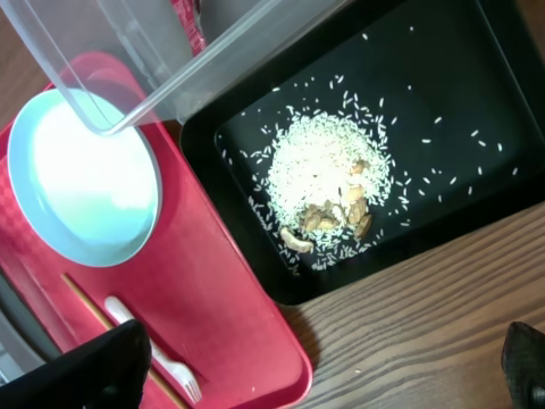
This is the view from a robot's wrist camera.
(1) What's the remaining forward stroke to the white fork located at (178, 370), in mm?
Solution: roughly 231 mm
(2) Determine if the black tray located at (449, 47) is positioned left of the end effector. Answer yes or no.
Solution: no
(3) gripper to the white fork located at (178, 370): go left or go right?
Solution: left
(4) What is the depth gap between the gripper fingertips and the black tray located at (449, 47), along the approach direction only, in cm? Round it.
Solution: roughly 23 cm
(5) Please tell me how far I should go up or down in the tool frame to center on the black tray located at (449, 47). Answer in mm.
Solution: up by 63 mm
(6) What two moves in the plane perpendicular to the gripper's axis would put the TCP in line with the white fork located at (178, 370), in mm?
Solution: left by 171 mm, down by 280 mm
